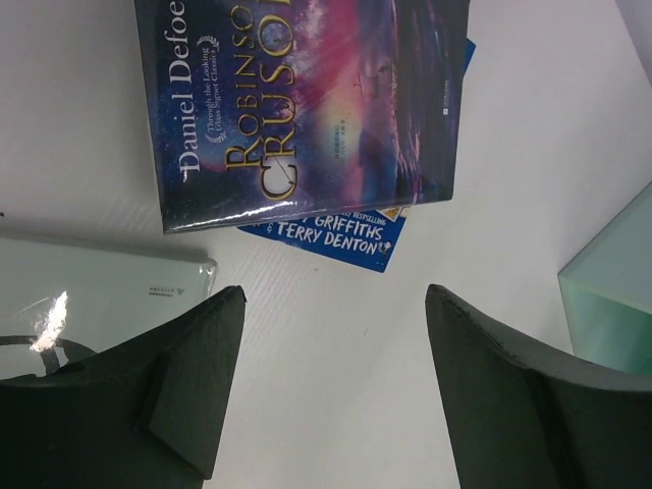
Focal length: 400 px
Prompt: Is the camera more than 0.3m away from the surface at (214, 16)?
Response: No

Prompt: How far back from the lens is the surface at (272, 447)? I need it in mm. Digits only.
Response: 356

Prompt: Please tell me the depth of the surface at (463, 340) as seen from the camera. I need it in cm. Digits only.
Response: 10.4

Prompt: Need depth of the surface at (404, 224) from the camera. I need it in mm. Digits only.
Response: 357

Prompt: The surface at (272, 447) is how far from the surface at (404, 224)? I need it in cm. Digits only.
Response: 23.3

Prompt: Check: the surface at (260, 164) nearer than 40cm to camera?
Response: Yes

